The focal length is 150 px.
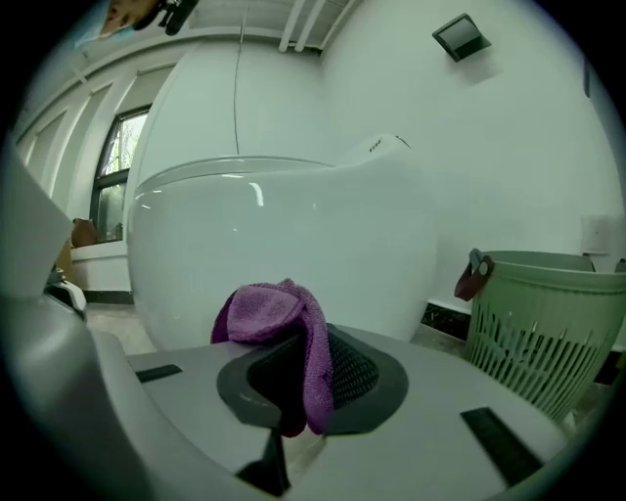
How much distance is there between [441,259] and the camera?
42.6 cm

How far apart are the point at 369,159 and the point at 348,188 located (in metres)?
0.065

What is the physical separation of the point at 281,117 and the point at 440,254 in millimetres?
1381

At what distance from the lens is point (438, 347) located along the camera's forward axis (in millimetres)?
339

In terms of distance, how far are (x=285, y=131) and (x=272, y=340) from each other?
1318 mm

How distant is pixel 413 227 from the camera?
210 mm

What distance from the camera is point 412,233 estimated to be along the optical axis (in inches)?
8.25

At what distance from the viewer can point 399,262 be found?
20.1cm

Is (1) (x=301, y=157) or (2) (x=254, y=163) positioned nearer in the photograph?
(2) (x=254, y=163)

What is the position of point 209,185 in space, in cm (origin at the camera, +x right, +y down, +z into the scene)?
(-10.0, -6.3, 11.7)

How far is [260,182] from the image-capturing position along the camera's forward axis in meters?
0.129

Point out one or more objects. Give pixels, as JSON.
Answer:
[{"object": "cloth", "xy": [279, 318]}]

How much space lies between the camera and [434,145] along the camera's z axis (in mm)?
390

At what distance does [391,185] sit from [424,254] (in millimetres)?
142

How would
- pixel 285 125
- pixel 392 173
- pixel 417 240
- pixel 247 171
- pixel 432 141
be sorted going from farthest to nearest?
1. pixel 285 125
2. pixel 432 141
3. pixel 417 240
4. pixel 392 173
5. pixel 247 171

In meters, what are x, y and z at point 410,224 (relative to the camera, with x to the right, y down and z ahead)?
(0.151, -0.041, 0.206)

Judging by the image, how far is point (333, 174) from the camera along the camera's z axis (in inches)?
5.88

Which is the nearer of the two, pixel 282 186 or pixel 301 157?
pixel 282 186
